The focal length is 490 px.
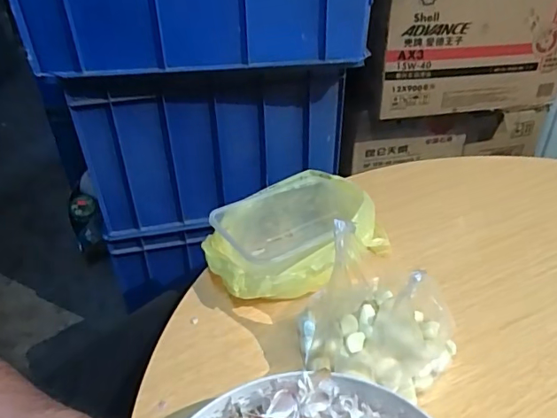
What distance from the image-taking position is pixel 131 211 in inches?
37.53

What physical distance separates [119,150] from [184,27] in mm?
273

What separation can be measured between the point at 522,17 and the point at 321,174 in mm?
531

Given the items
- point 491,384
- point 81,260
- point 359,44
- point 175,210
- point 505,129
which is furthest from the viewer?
point 81,260

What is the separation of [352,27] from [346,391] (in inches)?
22.55

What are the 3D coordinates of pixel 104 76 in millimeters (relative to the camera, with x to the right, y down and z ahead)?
(-268, -204, 765)

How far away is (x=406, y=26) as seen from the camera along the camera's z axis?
87.6 centimetres

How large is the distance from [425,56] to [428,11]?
7.7cm

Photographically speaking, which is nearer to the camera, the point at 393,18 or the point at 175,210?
the point at 393,18

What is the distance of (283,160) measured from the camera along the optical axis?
40.37 inches

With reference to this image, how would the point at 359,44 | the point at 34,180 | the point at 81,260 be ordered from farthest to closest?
1. the point at 34,180
2. the point at 81,260
3. the point at 359,44

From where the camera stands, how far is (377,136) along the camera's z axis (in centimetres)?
104.9

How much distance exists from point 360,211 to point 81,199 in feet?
3.280

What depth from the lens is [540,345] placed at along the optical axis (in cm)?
50.0

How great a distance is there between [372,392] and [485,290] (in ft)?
0.790

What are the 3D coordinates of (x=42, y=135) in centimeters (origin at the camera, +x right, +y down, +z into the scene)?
(-93.2, -28.9, 197.0)

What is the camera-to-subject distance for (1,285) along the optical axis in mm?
1373

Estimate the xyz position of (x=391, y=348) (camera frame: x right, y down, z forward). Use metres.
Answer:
(0.107, 0.131, 0.463)

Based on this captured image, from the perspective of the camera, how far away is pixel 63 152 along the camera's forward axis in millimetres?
1651

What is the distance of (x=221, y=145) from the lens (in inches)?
38.25

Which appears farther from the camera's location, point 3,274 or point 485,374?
point 3,274

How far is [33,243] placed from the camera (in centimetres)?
148.2

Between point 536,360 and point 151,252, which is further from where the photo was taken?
point 151,252
